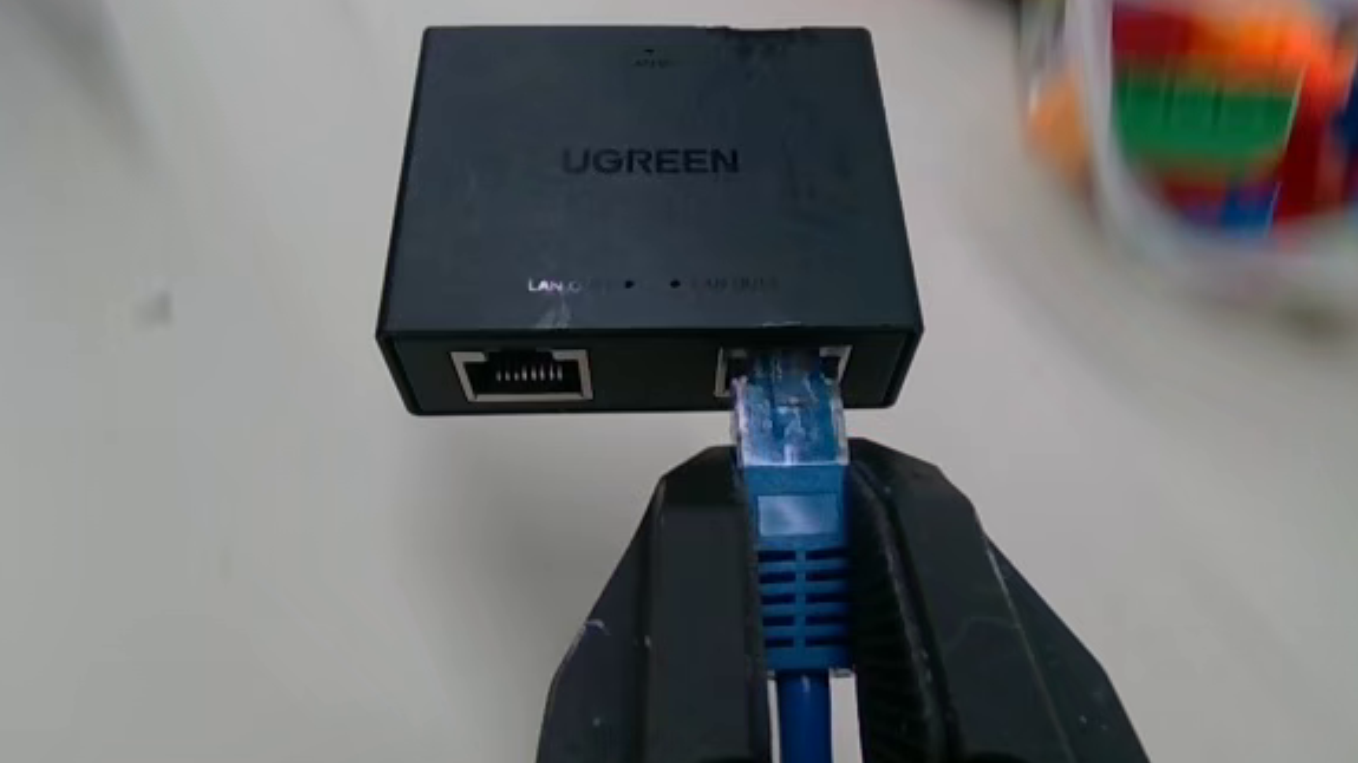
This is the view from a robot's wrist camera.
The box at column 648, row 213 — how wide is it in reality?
roughly 56mm
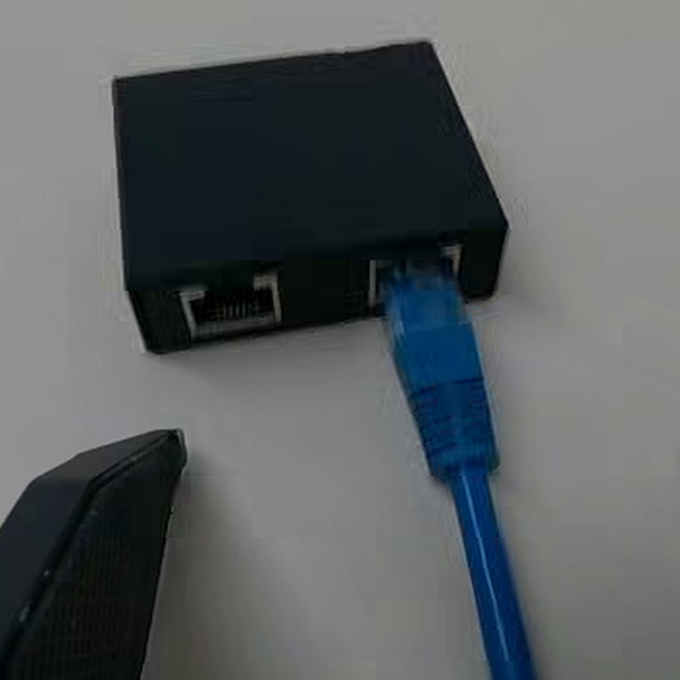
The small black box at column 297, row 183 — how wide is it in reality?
roughly 57mm
